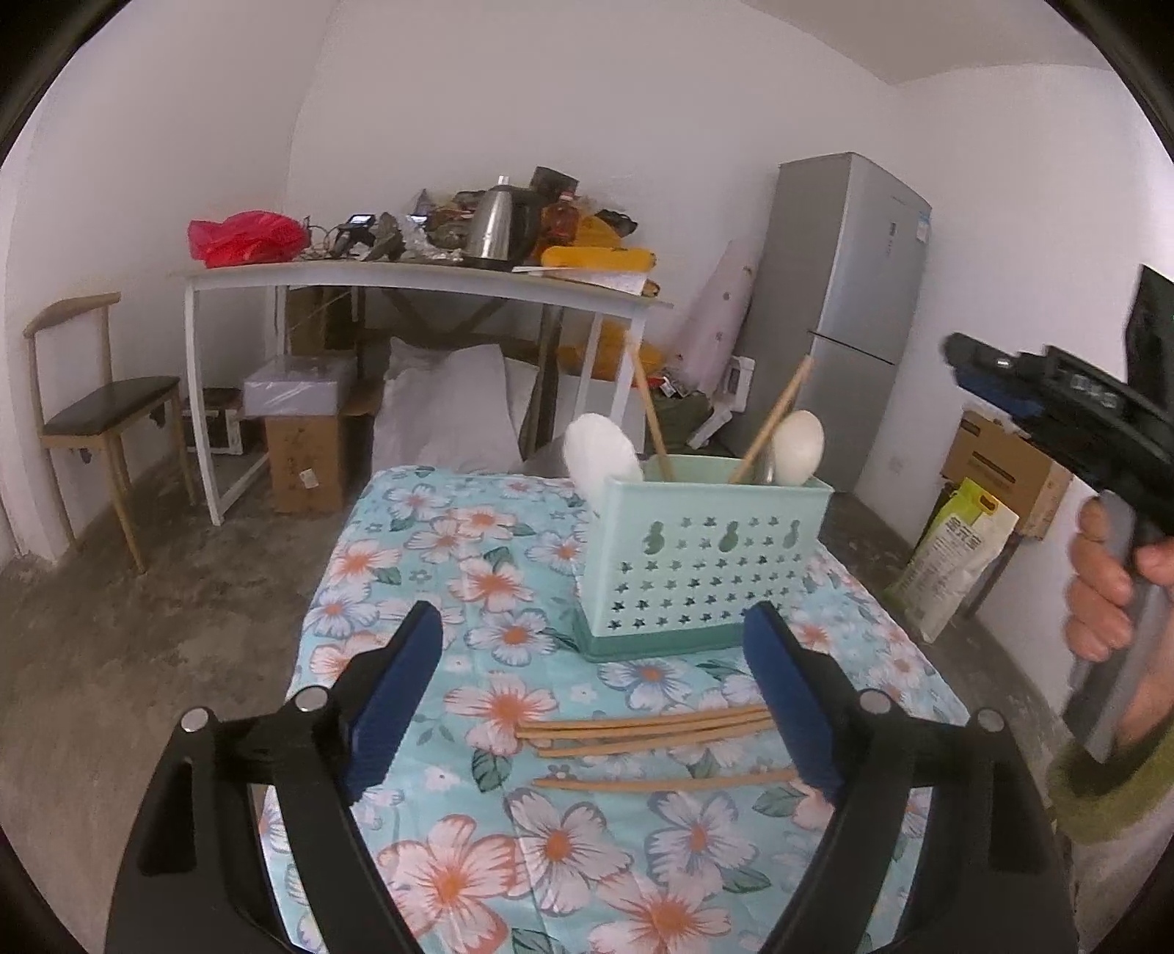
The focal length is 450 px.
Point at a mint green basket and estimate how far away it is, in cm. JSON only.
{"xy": [679, 558], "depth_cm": 29.7}
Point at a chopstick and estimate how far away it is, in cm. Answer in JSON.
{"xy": [780, 773], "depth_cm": 23.2}
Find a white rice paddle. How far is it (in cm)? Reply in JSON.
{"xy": [596, 452], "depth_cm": 28.0}
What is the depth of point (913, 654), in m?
0.366
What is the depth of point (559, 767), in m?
0.225
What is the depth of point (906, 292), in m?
1.560
